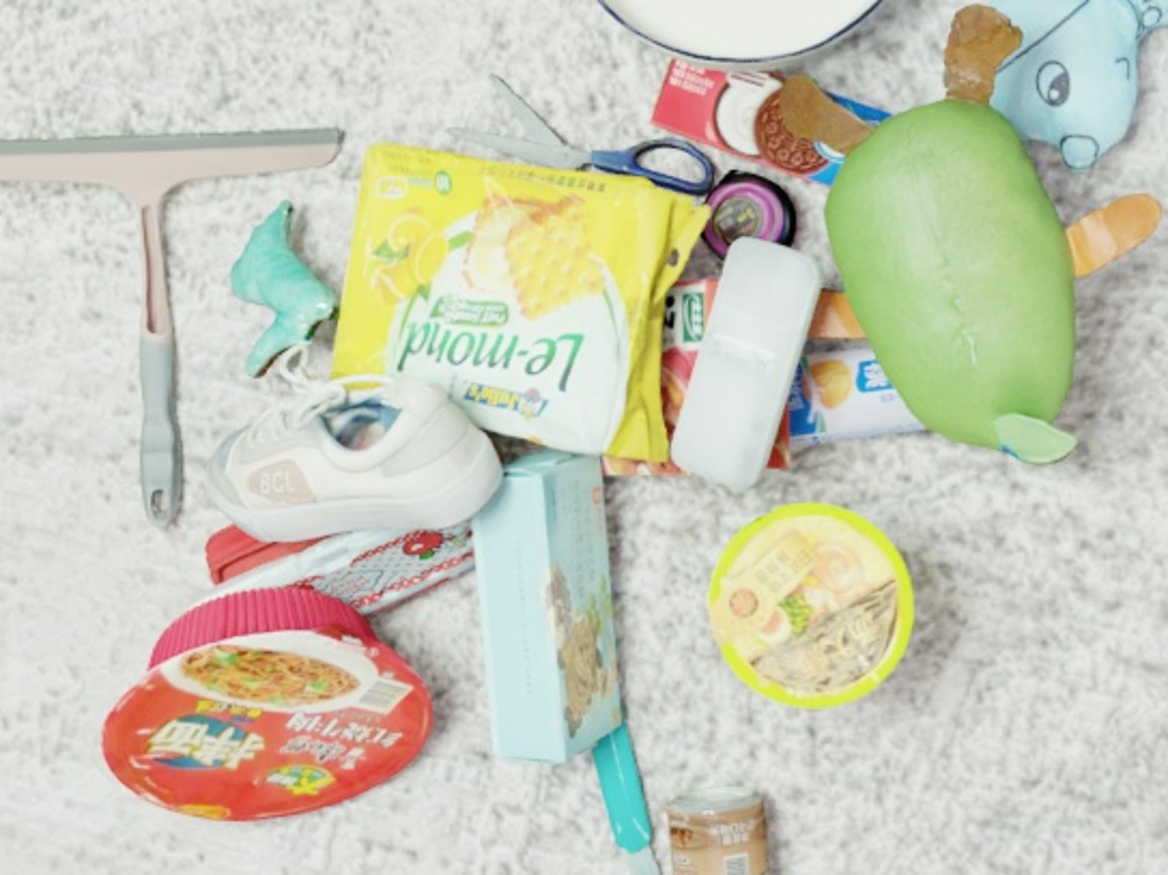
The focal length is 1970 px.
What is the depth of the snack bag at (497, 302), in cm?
115.6
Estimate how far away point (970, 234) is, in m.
1.04
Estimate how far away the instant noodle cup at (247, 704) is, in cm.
117.7
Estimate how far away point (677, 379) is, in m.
1.13
